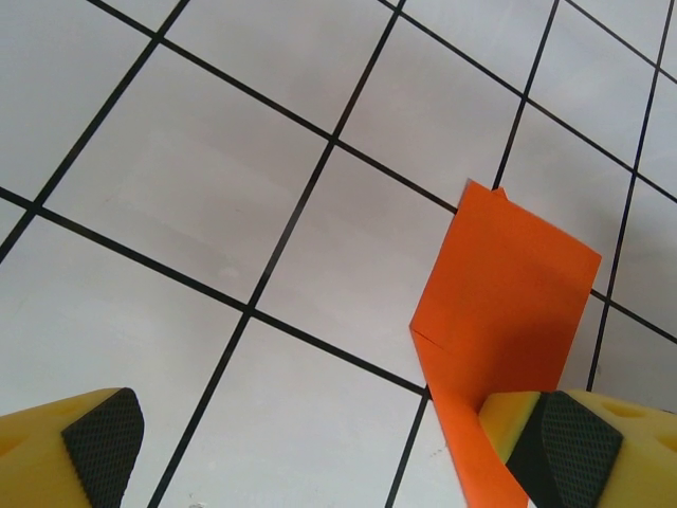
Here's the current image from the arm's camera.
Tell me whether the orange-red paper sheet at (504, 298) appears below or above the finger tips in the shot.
Above
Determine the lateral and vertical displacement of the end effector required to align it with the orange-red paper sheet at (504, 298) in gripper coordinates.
9.3 cm to the right, 5.5 cm down
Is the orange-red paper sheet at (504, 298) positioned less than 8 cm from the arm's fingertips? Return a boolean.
False
